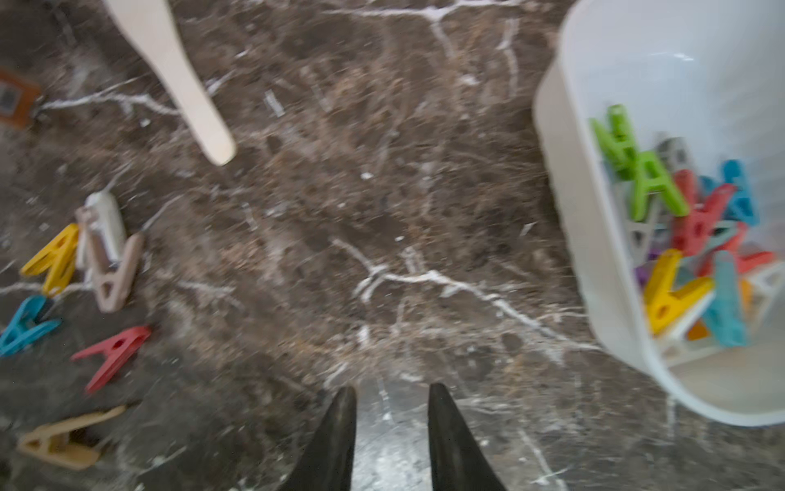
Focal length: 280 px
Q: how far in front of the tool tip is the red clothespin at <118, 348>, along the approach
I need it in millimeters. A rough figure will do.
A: Looks like 92 mm.
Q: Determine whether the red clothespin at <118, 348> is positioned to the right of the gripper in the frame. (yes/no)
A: no
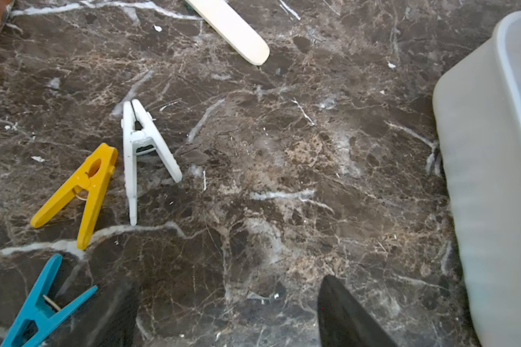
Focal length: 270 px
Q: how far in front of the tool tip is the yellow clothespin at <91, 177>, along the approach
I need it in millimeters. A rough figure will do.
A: Looks like 67 mm.
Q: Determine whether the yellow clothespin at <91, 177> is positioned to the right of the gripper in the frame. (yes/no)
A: no
